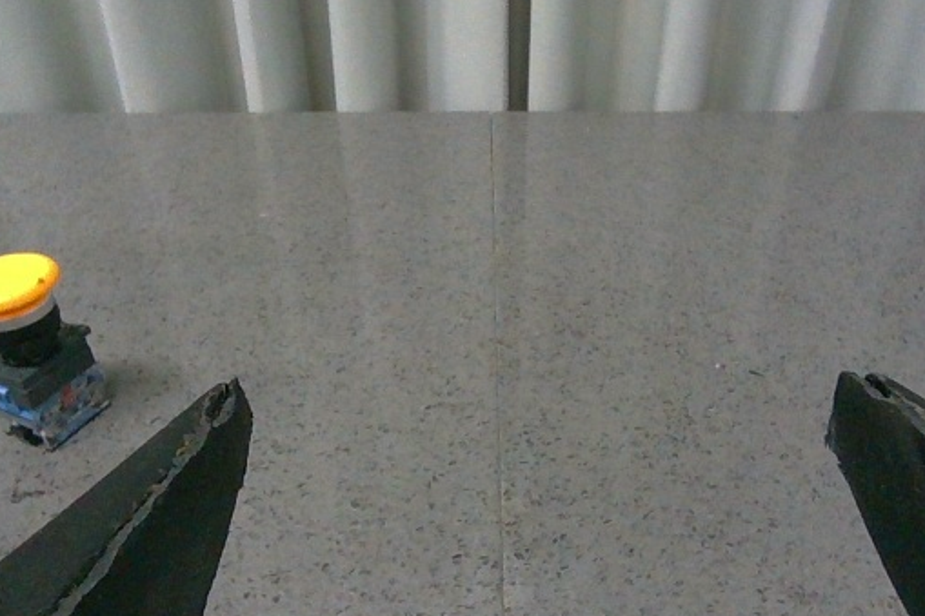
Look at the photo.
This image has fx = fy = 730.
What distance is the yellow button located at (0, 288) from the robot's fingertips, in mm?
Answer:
249 mm
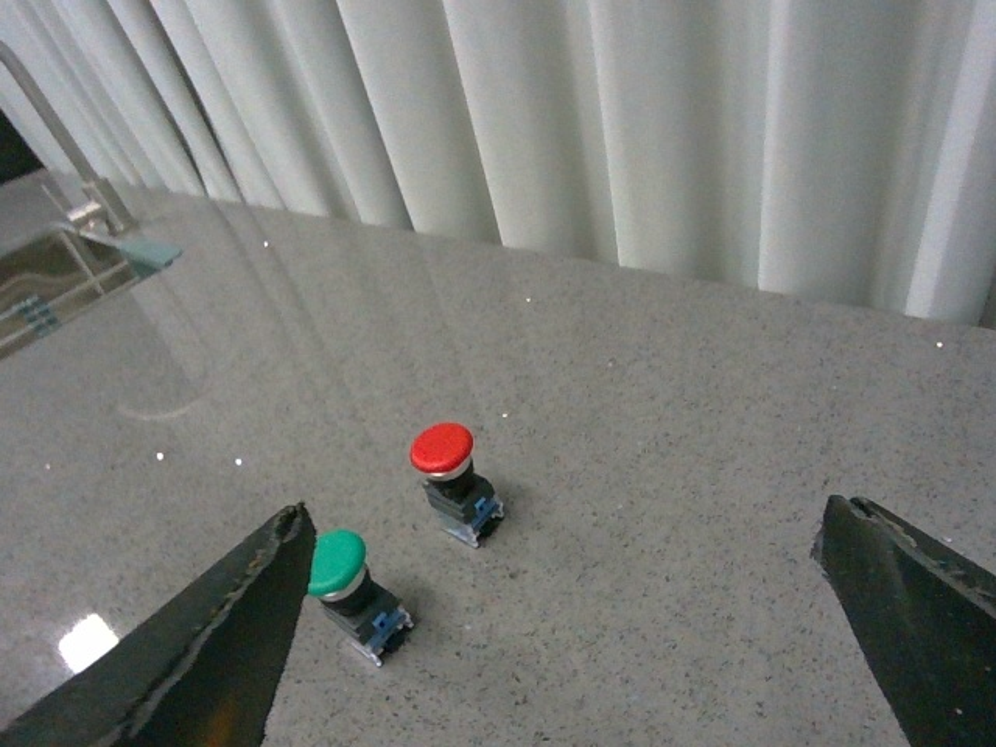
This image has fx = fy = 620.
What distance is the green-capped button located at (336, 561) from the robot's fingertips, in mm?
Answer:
241 mm
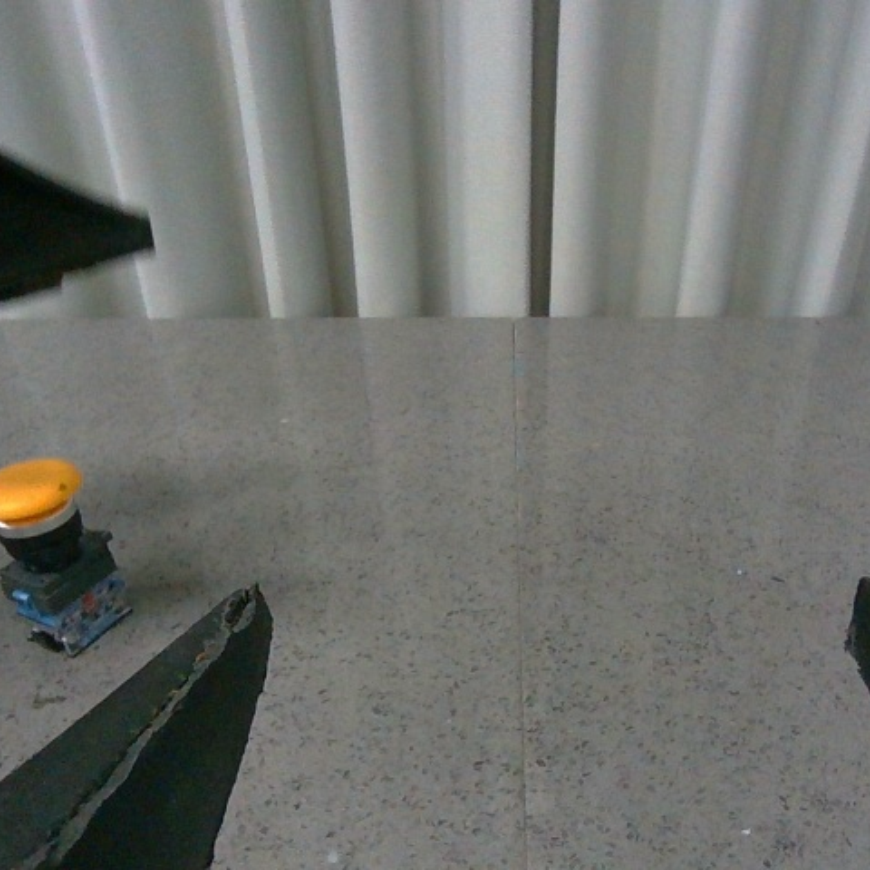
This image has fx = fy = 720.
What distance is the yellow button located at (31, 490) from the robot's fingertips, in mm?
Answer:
247 mm
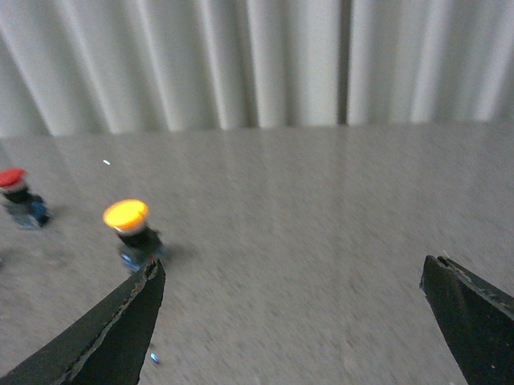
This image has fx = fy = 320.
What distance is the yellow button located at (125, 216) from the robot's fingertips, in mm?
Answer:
226 mm
